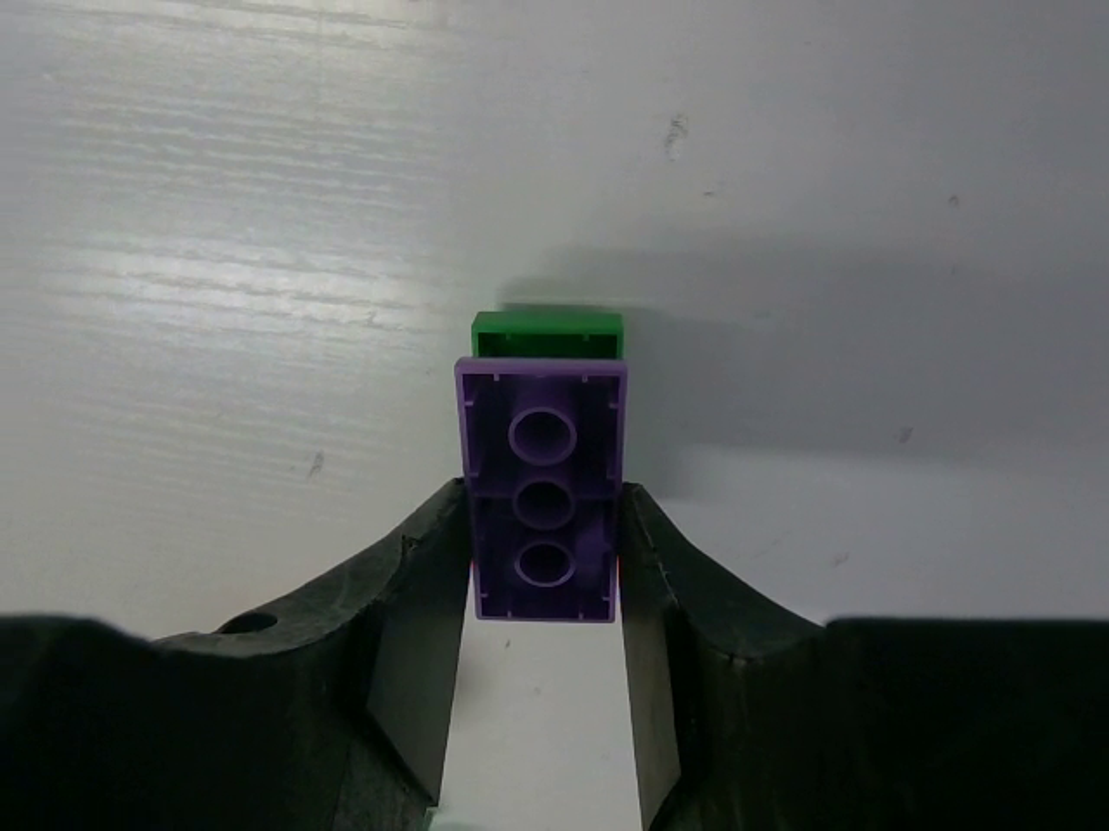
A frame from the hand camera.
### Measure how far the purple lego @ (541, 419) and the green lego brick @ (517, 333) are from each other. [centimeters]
~1.9 cm

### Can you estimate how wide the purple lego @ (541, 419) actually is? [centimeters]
~3.1 cm

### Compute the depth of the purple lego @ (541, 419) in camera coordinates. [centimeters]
~13.8 cm

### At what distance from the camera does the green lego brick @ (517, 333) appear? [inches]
~5.5 in

